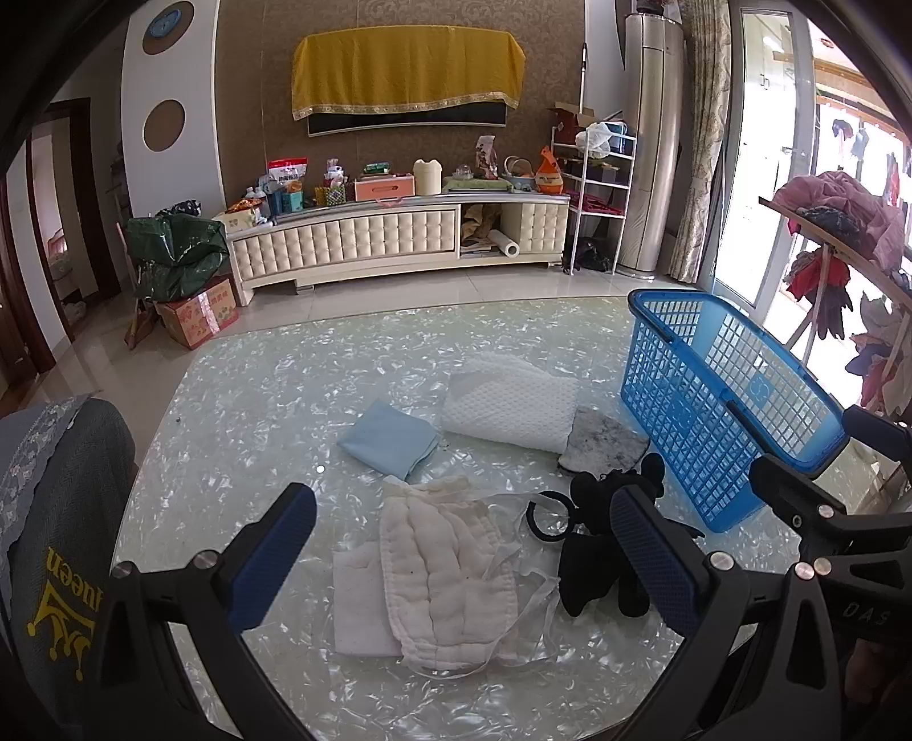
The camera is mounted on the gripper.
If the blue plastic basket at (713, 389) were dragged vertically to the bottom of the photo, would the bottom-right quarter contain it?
yes
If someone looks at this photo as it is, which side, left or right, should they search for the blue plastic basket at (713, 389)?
right
